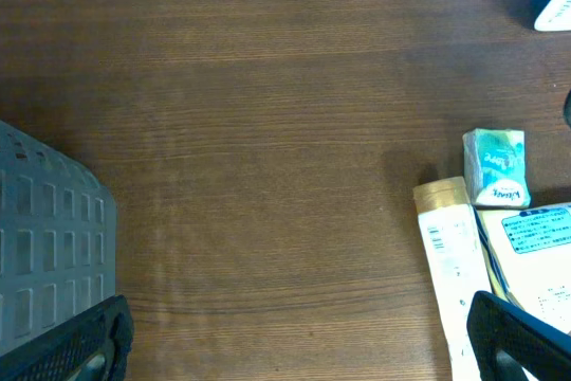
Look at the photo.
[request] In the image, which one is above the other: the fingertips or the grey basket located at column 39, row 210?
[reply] the grey basket located at column 39, row 210
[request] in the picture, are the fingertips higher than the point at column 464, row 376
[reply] yes
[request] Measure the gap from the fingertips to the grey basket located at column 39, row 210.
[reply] 22.2 centimeters
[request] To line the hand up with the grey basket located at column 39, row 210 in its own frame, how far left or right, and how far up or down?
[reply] 17.6 centimeters to the left, 4.0 centimeters down
